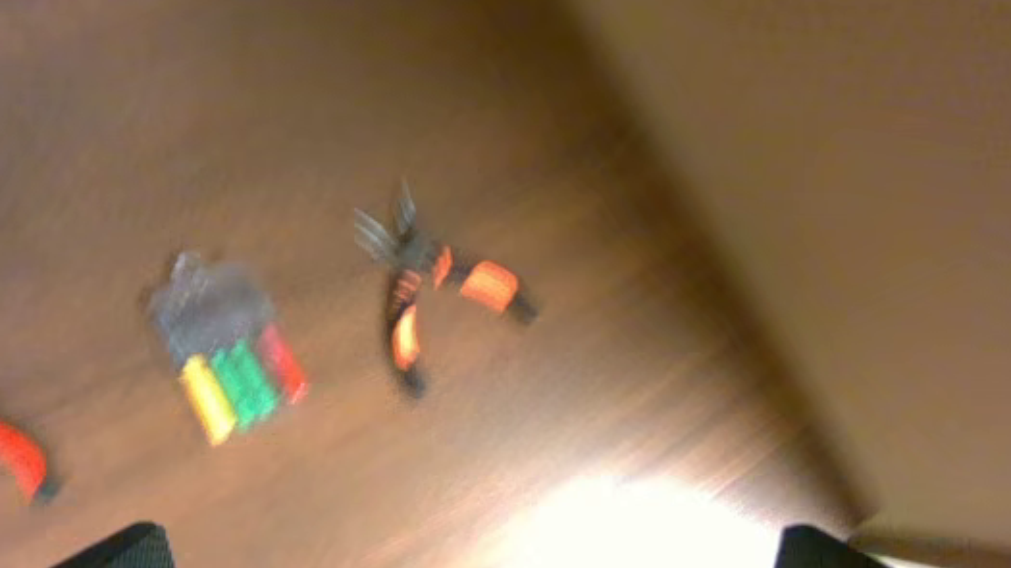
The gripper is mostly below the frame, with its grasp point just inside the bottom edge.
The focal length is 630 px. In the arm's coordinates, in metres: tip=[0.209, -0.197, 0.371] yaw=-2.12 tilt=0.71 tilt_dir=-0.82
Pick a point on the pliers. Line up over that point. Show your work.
Pliers: at (420, 258)
Where the gripper would land: (354, 499)
Error right in the picture ≈ 0.041 m
Error up in the picture ≈ 0.187 m
Picture right, in the arm's axes = (cos(yaw), sin(yaw)) = (cos(-2.12), sin(-2.12)) = (-0.522, -0.853)
Picture up, in the arm's axes = (-sin(yaw), cos(yaw)) = (0.853, -0.522)
Move = error right × picture right + error up × picture up = 0.041 × (-0.522, -0.853) + 0.187 × (0.853, -0.522) = (0.138, -0.133) m
Goal = tip + move = (0.209, -0.197) + (0.138, -0.133) = (0.347, -0.330) m
Length of the move = √(0.138² + (-0.133)²) = 0.192 m
Lined up before moving (within 0.02 m)? 0.192 ≥ 0.02, so no
